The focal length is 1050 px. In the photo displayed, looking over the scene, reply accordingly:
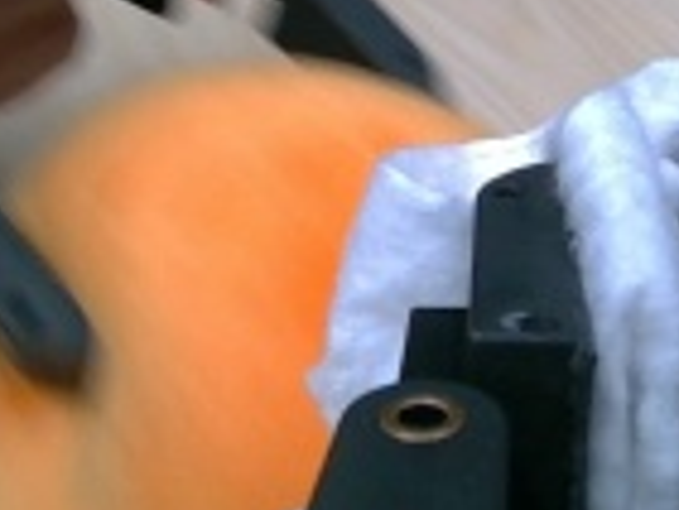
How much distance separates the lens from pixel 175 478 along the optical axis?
115mm

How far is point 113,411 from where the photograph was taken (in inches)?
4.85

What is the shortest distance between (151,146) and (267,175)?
0.74 inches

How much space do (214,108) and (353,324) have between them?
0.176 ft

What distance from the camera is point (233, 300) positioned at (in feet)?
0.402

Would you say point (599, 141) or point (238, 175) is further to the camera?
point (238, 175)

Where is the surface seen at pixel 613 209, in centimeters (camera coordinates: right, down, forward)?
(2.2, -0.4, 8.4)

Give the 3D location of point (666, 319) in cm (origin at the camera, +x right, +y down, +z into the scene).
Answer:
(2.5, 0.5, 7.7)

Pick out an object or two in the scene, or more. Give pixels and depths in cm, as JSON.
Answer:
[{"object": "folded white wipe", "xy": [638, 295], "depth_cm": 7.8}]

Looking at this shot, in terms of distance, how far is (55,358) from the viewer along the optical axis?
12.6cm

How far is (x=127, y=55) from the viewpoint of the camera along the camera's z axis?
351 mm

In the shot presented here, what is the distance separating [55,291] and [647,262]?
0.078 m

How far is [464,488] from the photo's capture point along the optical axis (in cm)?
6.2

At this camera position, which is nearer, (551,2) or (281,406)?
(281,406)

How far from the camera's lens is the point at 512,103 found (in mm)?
321

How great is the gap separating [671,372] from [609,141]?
2.2 centimetres

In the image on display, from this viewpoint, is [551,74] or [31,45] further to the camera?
[551,74]

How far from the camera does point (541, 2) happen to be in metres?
0.359
